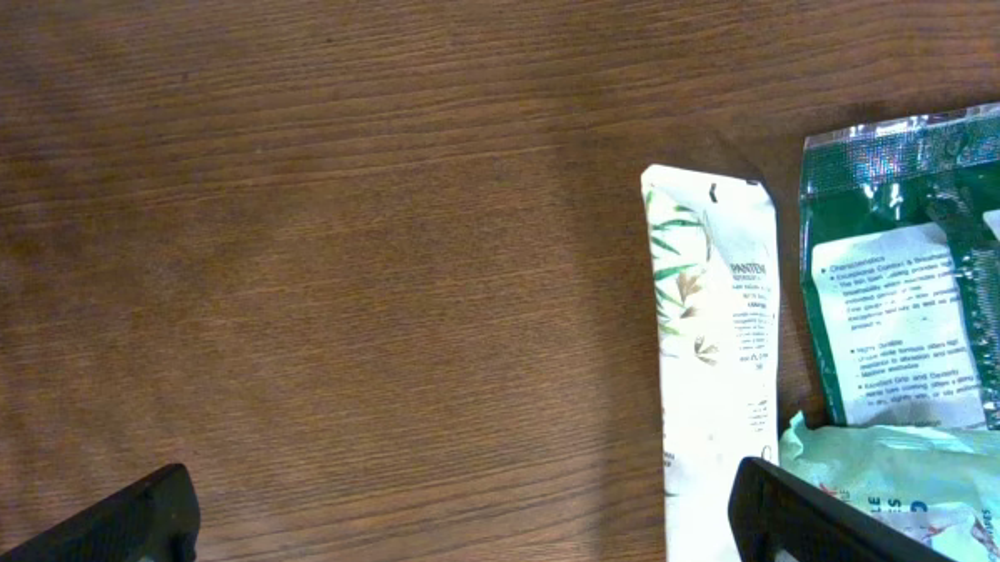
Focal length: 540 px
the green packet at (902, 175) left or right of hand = right
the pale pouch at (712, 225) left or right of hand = right
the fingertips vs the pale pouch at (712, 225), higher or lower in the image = lower
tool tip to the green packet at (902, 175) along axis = 153 mm
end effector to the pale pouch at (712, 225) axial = 119 mm
